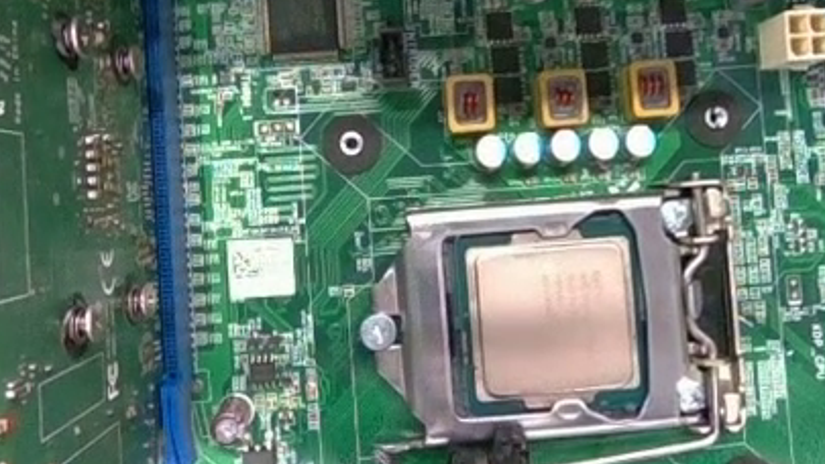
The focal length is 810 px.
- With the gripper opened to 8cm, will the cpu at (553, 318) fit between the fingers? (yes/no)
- yes
